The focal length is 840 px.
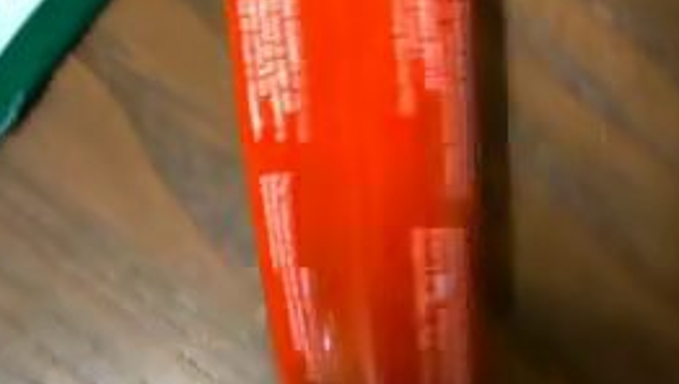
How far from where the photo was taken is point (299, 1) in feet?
0.275

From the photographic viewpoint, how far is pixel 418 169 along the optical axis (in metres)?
0.082

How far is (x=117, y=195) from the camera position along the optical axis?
0.344 feet

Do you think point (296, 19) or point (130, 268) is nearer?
point (296, 19)

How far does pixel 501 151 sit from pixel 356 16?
28 millimetres

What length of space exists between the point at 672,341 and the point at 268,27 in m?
0.058

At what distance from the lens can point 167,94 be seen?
10.5 cm

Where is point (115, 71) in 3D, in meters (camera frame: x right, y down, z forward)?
(-0.028, -0.015, 0.106)

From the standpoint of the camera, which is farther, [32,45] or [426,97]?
[32,45]

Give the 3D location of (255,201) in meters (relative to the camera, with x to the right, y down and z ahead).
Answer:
(-0.009, 0.001, 0.090)

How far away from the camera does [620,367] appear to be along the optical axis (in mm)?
97

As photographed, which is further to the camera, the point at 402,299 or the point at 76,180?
the point at 76,180

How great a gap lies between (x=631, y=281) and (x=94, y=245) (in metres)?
0.065

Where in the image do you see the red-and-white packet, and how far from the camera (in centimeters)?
(348,172), 8.2 centimeters

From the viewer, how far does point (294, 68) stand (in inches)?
3.31

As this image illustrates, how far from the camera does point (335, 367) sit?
0.267 ft

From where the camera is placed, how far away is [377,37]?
0.082m
